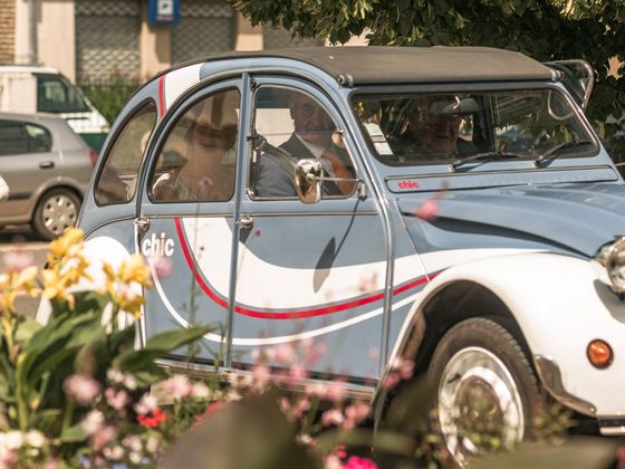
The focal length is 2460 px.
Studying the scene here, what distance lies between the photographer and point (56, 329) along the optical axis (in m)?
7.02

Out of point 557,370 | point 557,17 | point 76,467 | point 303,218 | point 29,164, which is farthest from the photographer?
point 29,164

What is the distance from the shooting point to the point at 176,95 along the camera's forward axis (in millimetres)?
12257

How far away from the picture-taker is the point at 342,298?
1012cm

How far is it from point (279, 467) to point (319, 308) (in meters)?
5.33

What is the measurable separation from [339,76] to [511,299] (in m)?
2.22

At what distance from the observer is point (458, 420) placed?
8.30 m

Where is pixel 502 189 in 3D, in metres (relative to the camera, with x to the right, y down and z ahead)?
(0.81, -0.19, 10.49)

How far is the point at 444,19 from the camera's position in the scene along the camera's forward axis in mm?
15518

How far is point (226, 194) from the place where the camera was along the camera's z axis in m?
11.3

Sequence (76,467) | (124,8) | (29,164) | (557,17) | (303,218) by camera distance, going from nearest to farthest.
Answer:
(76,467)
(303,218)
(557,17)
(29,164)
(124,8)

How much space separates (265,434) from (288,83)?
6.28 m

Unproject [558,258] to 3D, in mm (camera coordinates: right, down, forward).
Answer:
(894, 87, 8947)

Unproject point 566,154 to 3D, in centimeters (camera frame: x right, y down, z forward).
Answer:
(117, -37, 1130)

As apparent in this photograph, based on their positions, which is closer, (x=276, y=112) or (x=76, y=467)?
(x=76, y=467)

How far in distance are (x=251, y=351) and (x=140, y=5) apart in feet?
128

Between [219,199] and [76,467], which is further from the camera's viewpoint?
[219,199]

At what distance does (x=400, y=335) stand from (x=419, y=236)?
0.48m

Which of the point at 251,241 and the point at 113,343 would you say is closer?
the point at 113,343

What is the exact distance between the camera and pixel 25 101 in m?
35.1

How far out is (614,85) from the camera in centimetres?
1629

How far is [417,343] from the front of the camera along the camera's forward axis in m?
9.30

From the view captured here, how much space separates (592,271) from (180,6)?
135 ft
